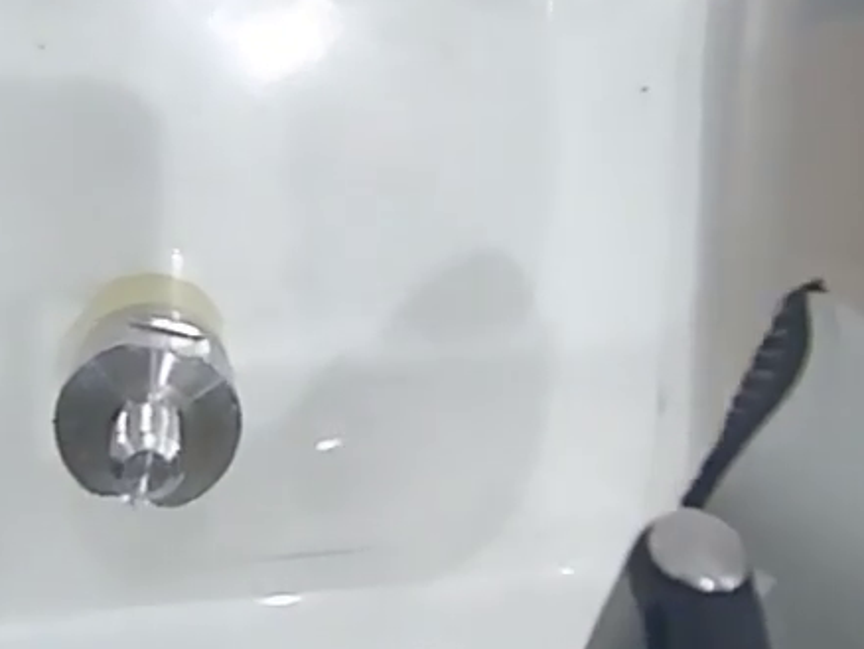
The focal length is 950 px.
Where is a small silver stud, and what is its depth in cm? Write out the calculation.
Position in the image: (144, 434)
Edges: (56, 396), (240, 413)
Span in the image = √((240 − 56)² + (413 − 396)²) = 185 px
Physical span ≈ 2.5 cm
Distance from the camera = focal length × physical span / span in the image = 950 × 2.5 / 185 = 12.8 cm
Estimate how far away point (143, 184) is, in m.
0.17
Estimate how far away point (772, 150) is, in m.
0.16
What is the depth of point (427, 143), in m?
0.17
